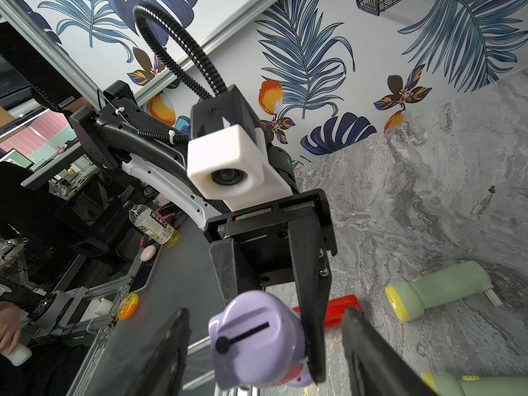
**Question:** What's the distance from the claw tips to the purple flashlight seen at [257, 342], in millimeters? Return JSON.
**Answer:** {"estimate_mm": 10}

